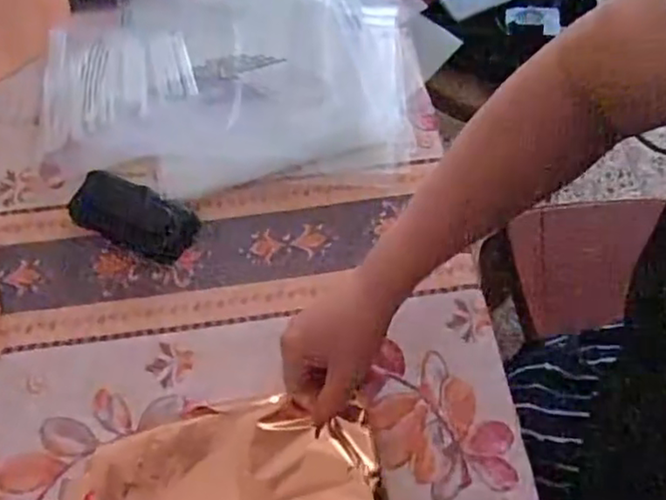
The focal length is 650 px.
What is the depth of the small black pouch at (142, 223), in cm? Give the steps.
Opposite edges: (76, 191), (192, 244)
True size ≈ 11.0 cm
Size in the image = sqrt((192 - 76)^2 + (244 - 191)^2) = 128 px
Depth = focal length * true size / size in the image = 650 * 11.0 / 128 = 55.9 cm
